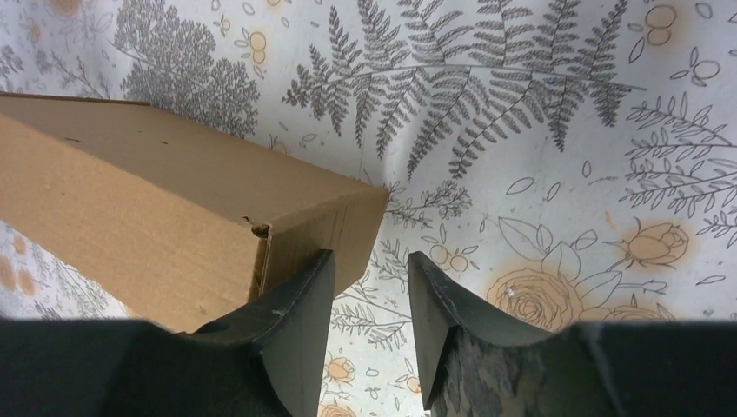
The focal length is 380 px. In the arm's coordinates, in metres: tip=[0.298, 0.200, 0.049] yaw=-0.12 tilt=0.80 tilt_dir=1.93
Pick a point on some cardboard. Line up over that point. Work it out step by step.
Cardboard: at (185, 215)
Going straight down, the gripper lands at: (409, 234)
Gap right in the image ≈ -0.043 m
Gap up in the image ≈ 0.023 m
Image right, in the arm's axes = (cos(yaw), sin(yaw)) = (cos(-0.12), sin(-0.12)) = (0.993, -0.120)
Image up, in the arm's axes = (-sin(yaw), cos(yaw)) = (0.120, 0.993)
Move = gap right * image right + gap up * image up = -0.043 * (0.993, -0.120) + 0.023 * (0.120, 0.993) = (-0.040, 0.028) m
Target = tip + move = (0.298, 0.200) + (-0.040, 0.028) = (0.258, 0.228) m
Length of the move = sqrt((-0.040)^2 + 0.028^2) = 0.049 m
Lined up before the move (within 0.02 m)? 0.049 >= 0.02, so no
